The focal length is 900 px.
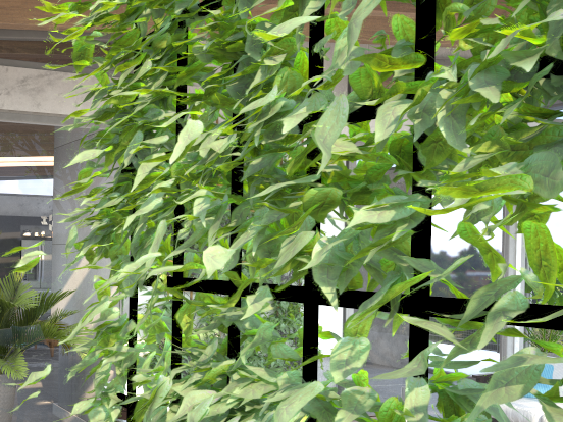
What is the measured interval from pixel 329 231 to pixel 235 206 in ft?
22.2

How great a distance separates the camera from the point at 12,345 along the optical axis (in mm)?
6592

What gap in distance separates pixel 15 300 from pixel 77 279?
499 mm

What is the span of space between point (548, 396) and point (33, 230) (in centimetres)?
635

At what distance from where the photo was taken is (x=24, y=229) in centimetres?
667

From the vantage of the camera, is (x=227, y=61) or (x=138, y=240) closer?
(x=227, y=61)

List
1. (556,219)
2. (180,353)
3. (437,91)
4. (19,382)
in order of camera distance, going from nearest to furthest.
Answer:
(437,91) < (180,353) < (19,382) < (556,219)

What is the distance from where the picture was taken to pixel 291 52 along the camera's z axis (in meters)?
1.12

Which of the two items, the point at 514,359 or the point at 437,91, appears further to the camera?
the point at 437,91

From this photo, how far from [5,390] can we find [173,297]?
561 cm

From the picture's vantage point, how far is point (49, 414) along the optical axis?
671 cm

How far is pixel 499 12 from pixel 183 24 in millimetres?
6098

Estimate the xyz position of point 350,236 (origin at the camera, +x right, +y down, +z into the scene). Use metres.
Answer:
(0.07, 0.03, 0.92)

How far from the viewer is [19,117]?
6653mm

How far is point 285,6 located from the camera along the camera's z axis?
41.6 inches

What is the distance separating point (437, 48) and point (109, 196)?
24.2 inches

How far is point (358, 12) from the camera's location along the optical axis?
0.82m

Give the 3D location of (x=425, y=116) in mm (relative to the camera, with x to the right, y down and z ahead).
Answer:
(128, -84, 832)

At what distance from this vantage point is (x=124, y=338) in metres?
1.55

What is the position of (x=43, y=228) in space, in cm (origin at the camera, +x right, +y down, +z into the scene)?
(-181, 13, 674)

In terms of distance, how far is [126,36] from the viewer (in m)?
1.41

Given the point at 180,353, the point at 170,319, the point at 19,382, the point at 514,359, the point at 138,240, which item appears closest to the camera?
the point at 514,359
